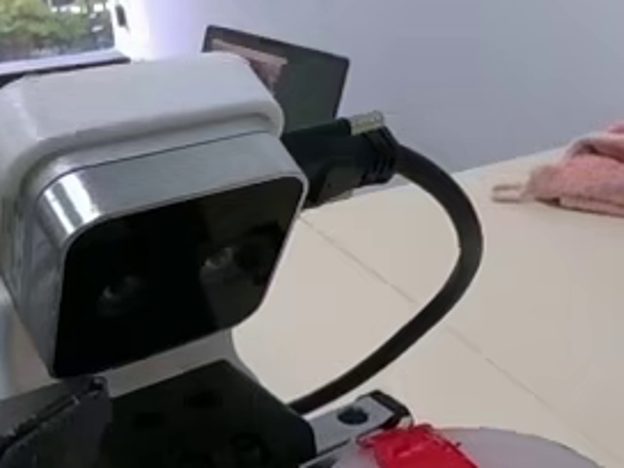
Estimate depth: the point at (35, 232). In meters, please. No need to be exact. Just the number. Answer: 0.13
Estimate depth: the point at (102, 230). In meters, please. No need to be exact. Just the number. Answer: 0.13
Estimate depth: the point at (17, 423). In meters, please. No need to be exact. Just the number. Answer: 0.08
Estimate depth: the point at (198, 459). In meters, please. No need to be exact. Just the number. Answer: 0.15
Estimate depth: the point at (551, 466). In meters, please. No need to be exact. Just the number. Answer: 0.10
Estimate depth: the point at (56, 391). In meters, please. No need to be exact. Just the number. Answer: 0.09
